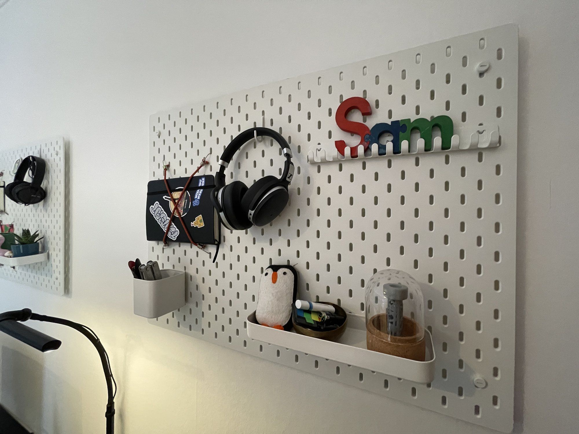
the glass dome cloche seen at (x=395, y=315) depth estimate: 401 mm
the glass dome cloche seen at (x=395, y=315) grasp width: 79 mm
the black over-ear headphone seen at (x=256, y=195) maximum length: 177 mm
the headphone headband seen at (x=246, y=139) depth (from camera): 550 mm
